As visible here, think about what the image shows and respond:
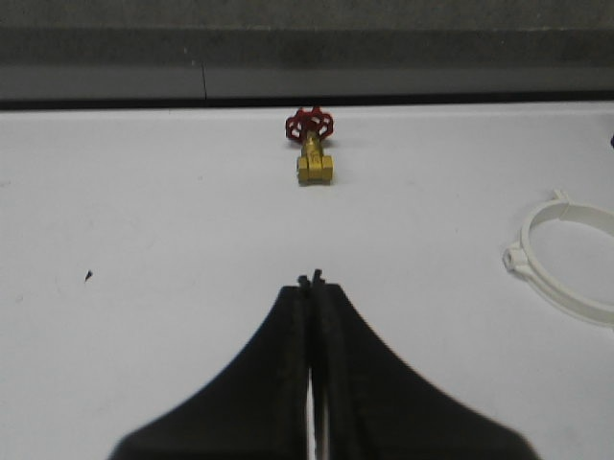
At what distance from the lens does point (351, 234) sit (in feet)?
1.411

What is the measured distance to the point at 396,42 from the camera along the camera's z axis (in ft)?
1.666

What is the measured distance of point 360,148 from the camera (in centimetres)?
51.5

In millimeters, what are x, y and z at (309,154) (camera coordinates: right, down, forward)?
(2, -54, 469)

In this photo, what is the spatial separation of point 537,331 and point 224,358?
240 mm

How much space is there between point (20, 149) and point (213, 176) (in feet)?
0.672

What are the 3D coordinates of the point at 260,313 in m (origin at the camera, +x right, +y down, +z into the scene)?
(-0.037, 0.083, 0.370)

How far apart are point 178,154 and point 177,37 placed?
120mm

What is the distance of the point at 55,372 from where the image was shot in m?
0.332

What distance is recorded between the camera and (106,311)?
36.6cm

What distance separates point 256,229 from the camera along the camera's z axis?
43.0 cm

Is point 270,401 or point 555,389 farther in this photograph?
point 555,389

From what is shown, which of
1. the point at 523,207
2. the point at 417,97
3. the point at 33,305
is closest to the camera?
the point at 33,305

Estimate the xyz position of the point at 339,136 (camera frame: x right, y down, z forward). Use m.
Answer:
(0.035, -0.081, 0.528)

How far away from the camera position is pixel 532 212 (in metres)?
0.429

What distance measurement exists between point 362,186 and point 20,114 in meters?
0.390

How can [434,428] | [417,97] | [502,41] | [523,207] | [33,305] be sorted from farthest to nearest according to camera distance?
1. [417,97]
2. [502,41]
3. [523,207]
4. [33,305]
5. [434,428]

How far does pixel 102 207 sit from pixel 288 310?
384 millimetres

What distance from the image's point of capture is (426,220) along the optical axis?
0.444 meters

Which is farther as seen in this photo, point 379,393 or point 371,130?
point 371,130

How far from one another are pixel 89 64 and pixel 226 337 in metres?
0.339

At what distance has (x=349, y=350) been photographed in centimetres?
8.8

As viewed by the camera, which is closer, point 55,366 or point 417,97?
point 55,366
